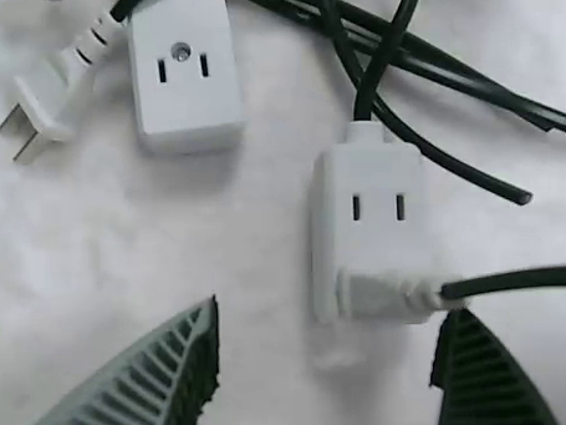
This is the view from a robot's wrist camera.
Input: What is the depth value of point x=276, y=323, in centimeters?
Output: 15.8 cm
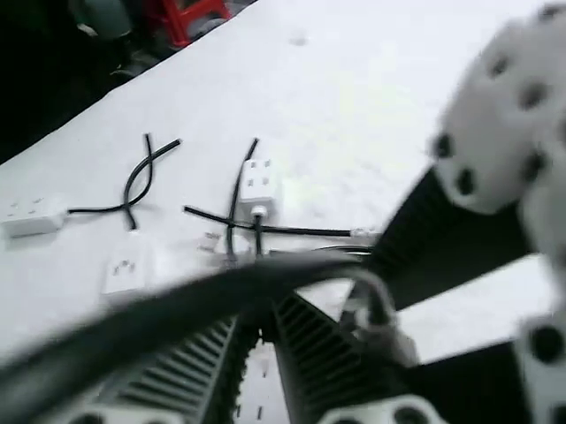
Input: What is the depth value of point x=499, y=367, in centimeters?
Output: 7.3 cm
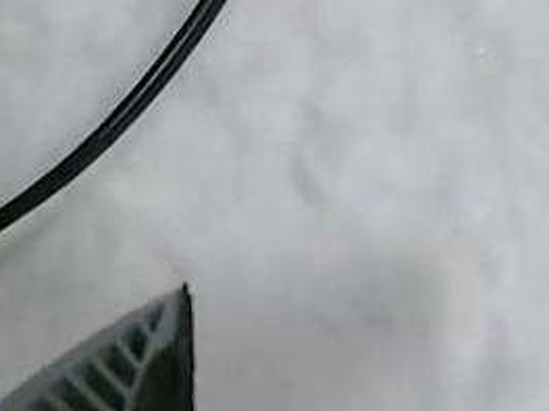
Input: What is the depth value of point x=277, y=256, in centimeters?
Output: 15.5 cm
